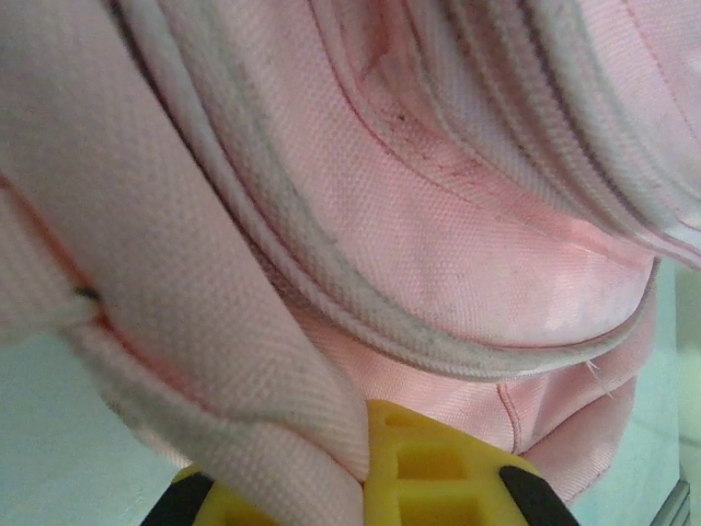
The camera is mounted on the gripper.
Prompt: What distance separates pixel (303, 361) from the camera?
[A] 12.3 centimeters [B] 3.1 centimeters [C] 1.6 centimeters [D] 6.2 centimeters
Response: D

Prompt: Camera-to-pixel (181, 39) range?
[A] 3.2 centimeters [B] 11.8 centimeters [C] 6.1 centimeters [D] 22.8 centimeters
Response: C

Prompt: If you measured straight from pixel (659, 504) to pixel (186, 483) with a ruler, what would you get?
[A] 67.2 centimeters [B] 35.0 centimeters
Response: A

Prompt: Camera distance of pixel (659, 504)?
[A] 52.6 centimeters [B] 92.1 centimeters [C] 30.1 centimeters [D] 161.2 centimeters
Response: A

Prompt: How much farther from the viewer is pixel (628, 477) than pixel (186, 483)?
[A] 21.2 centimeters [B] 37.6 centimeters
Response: B

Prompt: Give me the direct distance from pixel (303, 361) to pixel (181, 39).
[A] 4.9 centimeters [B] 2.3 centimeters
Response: A

